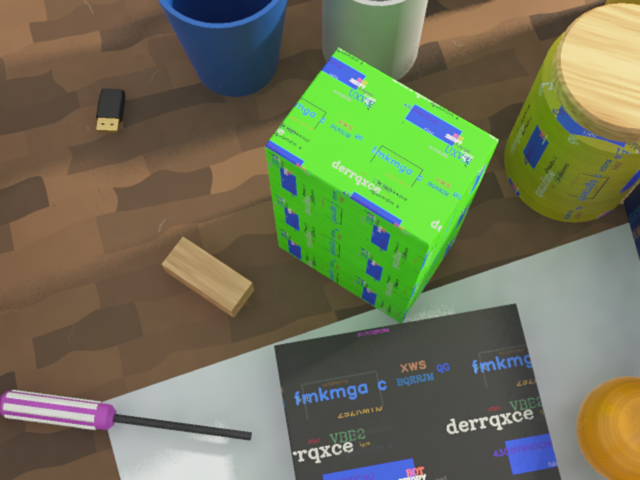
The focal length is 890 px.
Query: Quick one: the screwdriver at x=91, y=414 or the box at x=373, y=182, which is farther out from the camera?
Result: The screwdriver sits farther back.
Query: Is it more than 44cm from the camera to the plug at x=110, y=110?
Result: yes
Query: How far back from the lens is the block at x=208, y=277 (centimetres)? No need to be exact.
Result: I'd say 56cm.
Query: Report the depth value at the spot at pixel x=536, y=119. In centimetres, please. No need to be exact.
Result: It's 51cm away.
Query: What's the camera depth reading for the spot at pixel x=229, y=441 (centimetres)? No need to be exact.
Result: Roughly 54cm.
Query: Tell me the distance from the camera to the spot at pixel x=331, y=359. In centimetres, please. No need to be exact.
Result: 53cm or so.
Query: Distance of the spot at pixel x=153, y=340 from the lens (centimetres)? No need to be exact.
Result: That's 56cm.
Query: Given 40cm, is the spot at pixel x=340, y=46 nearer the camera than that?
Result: no
